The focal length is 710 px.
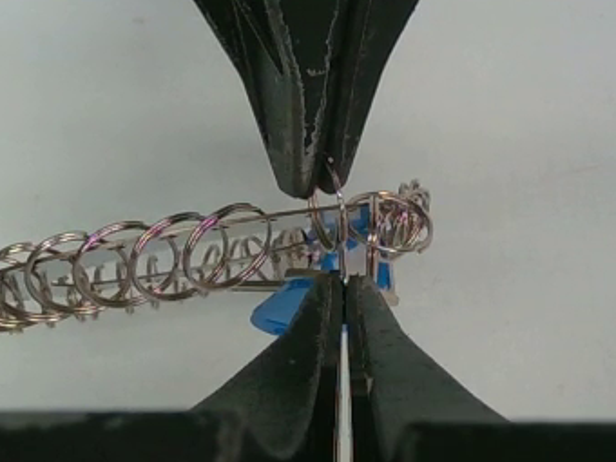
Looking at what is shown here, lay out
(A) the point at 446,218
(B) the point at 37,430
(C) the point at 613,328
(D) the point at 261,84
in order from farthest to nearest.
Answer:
(C) the point at 613,328, (A) the point at 446,218, (D) the point at 261,84, (B) the point at 37,430

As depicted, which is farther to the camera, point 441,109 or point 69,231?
point 441,109

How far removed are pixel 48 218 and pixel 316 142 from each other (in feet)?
0.742

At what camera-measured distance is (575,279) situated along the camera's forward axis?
0.444 meters

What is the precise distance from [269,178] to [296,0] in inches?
10.48

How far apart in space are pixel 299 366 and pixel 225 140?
29.3cm

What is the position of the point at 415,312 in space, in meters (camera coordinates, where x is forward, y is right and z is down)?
(0.398, 0.061, 0.046)

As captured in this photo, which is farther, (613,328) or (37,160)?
(613,328)

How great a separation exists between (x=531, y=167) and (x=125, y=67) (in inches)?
10.04

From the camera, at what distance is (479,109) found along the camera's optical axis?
0.442 meters

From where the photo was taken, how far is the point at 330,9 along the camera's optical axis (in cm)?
12.1

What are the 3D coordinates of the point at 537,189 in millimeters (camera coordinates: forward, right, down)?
(446, 147, -27)

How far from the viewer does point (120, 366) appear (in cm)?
33.8

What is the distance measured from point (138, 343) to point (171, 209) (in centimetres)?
6.8

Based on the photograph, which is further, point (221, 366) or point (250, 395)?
point (221, 366)

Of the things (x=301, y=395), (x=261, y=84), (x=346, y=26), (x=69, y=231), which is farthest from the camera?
(x=69, y=231)

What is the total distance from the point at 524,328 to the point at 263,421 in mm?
373

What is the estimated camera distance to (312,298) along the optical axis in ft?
0.417

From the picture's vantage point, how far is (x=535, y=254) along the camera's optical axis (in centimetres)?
43.7

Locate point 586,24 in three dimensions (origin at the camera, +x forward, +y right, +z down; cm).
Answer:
(49.2, 20.0, -14.8)

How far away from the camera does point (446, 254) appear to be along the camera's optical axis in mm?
413

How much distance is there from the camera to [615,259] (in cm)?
45.9

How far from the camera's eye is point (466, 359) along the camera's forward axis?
1.326ft
